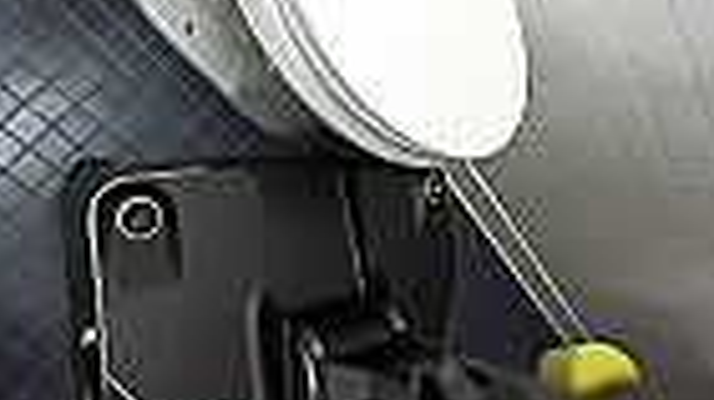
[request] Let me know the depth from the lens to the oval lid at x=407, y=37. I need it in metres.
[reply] It's roughly 0.59 metres from the lens.
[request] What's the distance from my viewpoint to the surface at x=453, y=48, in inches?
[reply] Maybe 25 inches.
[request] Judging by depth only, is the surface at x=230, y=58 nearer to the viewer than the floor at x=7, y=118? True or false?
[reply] false
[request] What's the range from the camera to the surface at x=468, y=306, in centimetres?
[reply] 141 centimetres from the camera.
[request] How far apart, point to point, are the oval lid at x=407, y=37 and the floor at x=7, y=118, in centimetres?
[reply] ~66 centimetres
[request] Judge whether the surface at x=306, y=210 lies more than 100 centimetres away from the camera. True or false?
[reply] false
